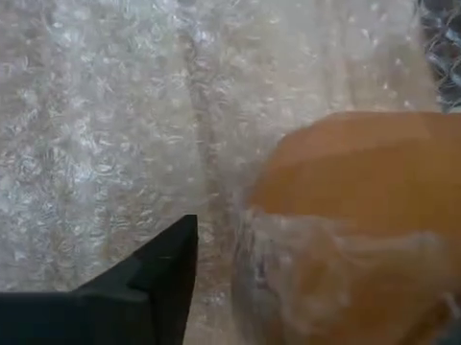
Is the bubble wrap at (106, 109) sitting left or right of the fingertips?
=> Left
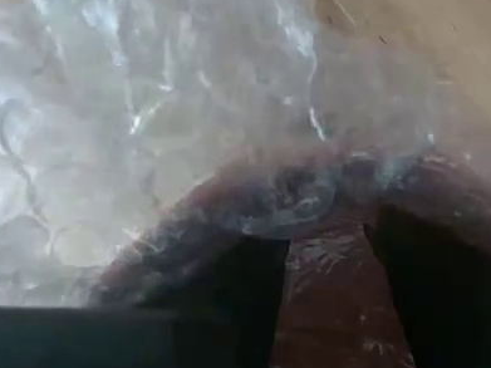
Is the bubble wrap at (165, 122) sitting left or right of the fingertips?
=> Left
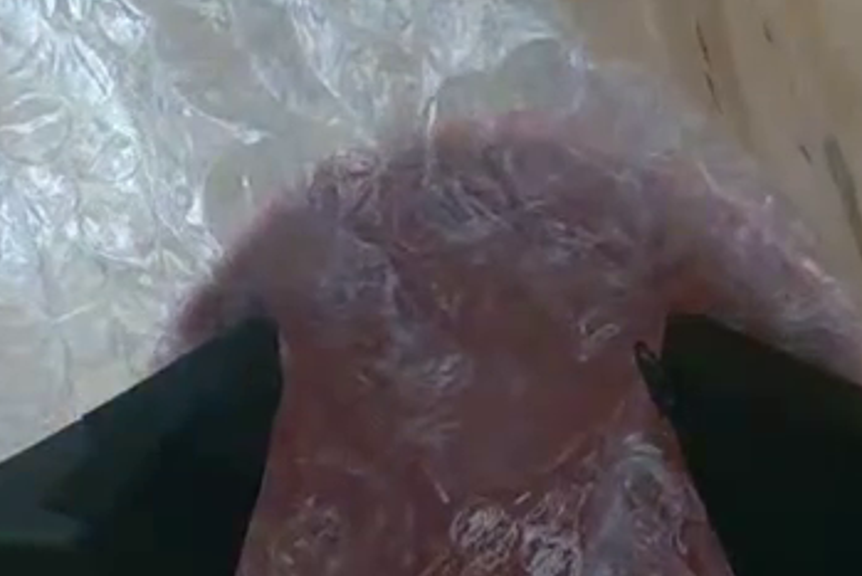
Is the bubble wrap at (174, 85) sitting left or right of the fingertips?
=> Left
